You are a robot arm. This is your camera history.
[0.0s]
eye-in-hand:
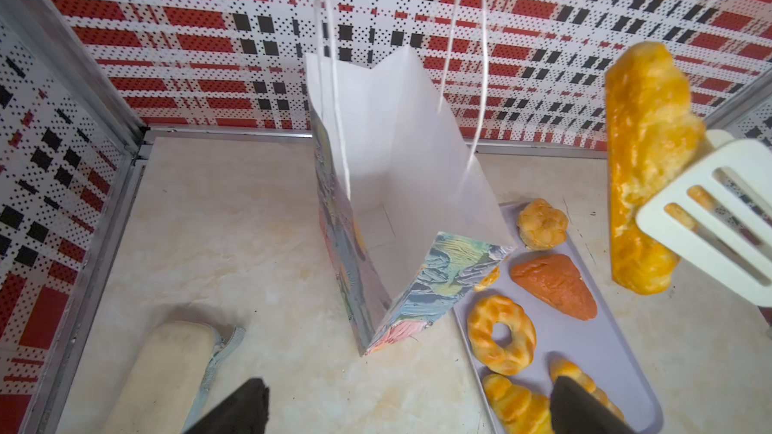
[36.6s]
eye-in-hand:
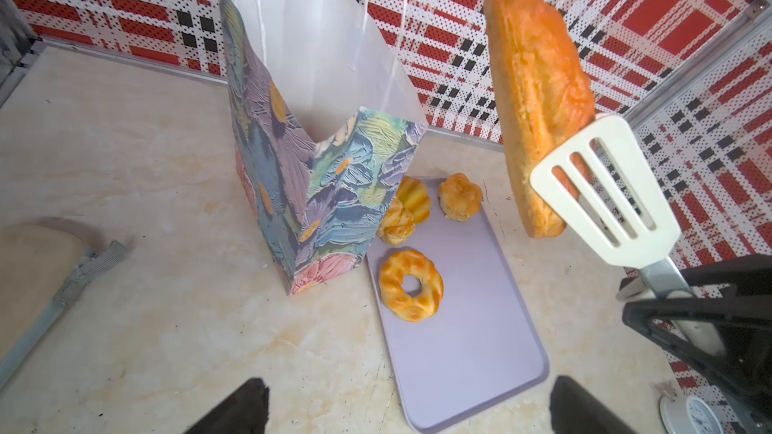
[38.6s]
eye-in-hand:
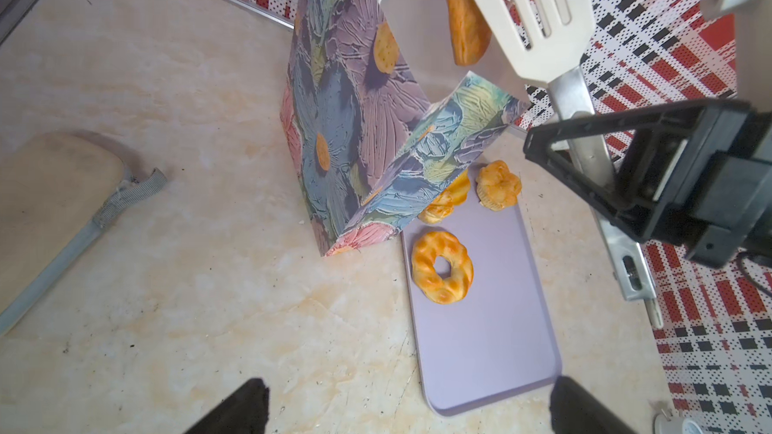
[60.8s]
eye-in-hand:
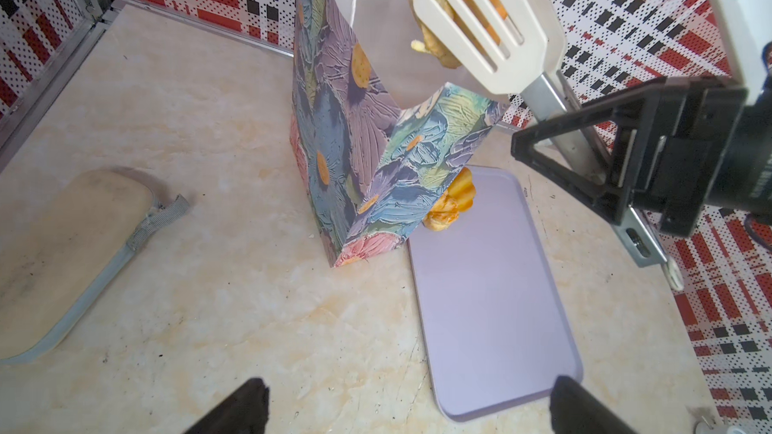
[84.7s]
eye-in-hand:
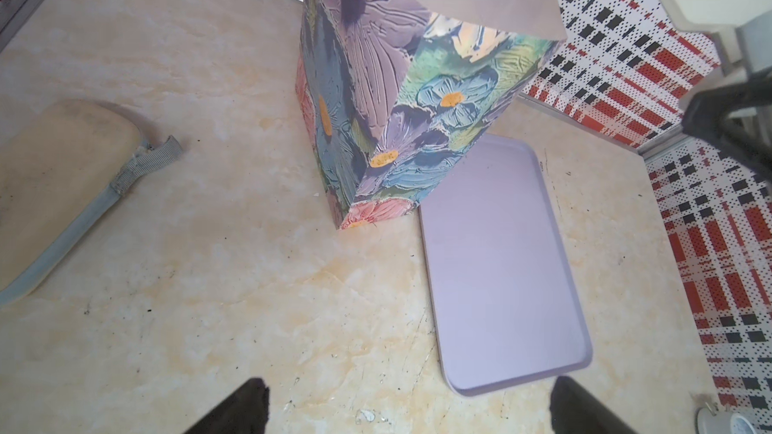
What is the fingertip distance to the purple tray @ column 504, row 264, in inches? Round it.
15 inches

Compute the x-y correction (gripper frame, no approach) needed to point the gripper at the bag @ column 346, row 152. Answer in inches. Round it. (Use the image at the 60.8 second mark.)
2 inches left, then 1 inch up

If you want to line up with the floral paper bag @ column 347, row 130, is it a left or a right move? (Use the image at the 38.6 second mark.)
left

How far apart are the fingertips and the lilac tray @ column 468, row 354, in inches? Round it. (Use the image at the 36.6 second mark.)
15 inches

